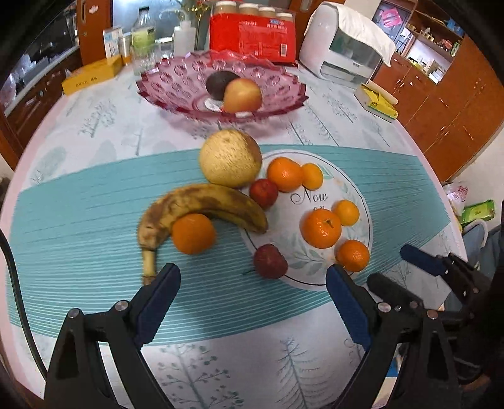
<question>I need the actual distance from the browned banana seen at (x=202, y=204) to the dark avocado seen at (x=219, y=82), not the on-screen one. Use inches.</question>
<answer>Approximately 8.8 inches.</answer>
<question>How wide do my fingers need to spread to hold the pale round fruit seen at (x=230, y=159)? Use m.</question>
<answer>Approximately 0.065 metres.</answer>
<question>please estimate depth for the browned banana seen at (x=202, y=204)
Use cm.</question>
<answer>Approximately 18.5 centimetres.</answer>
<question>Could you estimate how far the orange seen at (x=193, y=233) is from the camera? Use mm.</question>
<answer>Approximately 162 millimetres.</answer>
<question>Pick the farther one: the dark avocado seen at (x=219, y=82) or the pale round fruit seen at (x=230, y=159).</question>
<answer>The dark avocado.</answer>
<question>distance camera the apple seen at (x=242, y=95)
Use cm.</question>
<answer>Approximately 23.9 centimetres.</answer>
